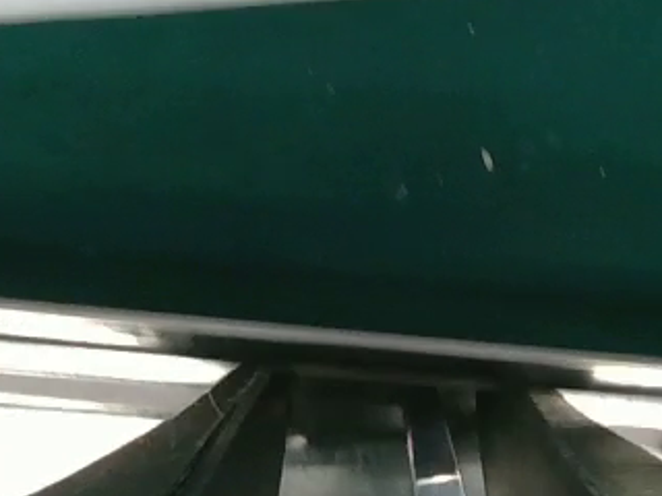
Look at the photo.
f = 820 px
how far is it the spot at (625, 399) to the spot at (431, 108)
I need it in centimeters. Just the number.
6.4
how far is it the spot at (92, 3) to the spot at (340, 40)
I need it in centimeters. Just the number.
4.2
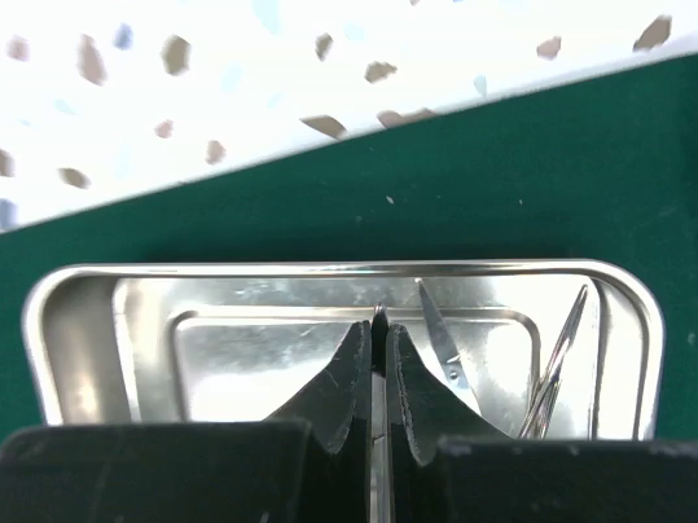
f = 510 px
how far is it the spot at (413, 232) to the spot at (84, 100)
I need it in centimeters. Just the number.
15.6
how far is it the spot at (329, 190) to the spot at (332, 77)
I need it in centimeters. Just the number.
4.6
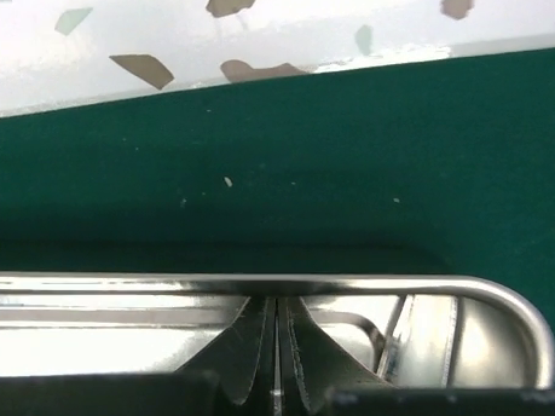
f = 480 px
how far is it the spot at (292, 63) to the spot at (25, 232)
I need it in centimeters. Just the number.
10.1
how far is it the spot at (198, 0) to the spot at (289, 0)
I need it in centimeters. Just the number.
2.6
